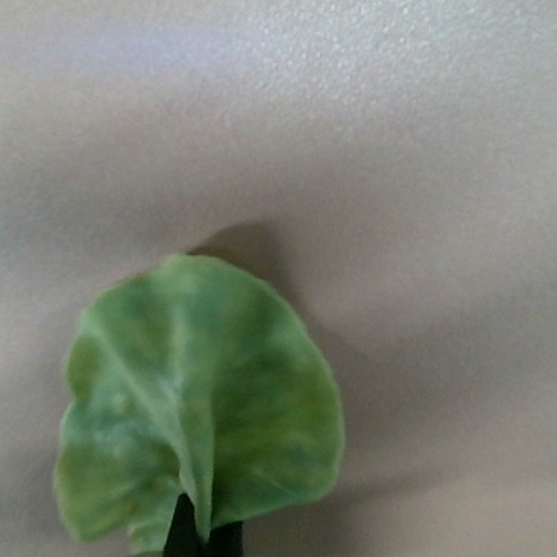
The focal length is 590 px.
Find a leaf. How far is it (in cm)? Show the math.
Location: (204, 387)
Edge pixels: (61, 442), (317, 352)
Size in pixels = sqrt((317 - 61)^2 + (442 - 352)^2) = 271 px
True size: about 7.1 cm
Distance from the camera = focal length * true size / size in pixels = 590 * 7.1 / 271 = 15.5 cm
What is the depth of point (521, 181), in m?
0.13
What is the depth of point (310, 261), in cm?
13.8
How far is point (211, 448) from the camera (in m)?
0.14
